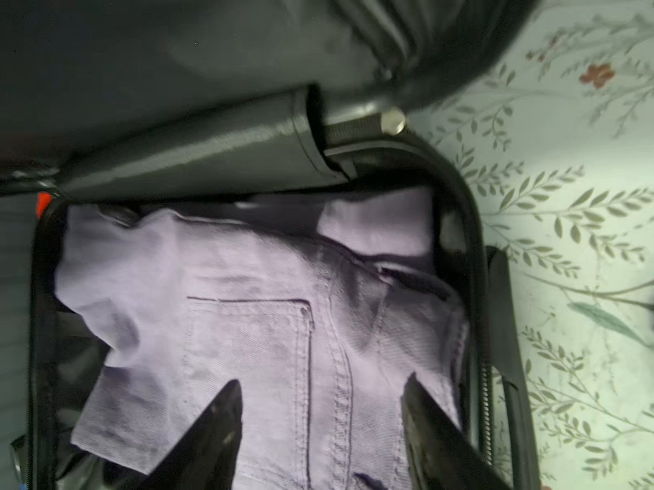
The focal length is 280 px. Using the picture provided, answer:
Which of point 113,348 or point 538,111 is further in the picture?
point 113,348

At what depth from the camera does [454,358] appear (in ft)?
0.35

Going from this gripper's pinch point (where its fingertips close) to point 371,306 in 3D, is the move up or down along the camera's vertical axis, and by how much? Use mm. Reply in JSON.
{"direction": "up", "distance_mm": 21}

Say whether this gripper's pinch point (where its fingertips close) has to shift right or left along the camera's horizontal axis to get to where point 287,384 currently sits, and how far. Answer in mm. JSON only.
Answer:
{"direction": "left", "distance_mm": 24}

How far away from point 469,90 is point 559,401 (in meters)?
0.20

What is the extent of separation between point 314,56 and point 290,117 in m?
0.04

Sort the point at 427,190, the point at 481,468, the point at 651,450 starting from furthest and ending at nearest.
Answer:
the point at 651,450 > the point at 427,190 > the point at 481,468

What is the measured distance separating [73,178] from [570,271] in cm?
35.7

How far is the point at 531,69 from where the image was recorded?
7.22 inches

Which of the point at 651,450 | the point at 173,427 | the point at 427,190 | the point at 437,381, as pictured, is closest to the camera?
the point at 437,381

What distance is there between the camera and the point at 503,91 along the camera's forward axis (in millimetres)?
191

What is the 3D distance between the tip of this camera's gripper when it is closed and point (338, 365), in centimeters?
7.1

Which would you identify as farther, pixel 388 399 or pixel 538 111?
pixel 538 111

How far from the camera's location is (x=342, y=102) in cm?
11.8

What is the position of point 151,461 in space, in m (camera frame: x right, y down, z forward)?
(-0.158, 0.182, 0.249)

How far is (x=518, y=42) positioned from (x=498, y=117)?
1.89 inches

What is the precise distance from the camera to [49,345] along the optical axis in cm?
25.8

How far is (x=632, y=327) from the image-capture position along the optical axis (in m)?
0.16

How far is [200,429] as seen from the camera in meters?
0.07

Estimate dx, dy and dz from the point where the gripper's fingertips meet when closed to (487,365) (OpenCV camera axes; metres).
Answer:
(0.064, -0.005, 0.013)

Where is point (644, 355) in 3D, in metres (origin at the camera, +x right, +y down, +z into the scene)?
(0.182, 0.059, 0.160)

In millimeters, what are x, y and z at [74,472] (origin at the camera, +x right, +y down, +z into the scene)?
(-242, 204, 265)

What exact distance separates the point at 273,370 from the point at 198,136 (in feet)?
0.47

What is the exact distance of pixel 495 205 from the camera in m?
0.19

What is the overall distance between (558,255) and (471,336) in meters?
0.12

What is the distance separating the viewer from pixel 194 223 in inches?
7.49
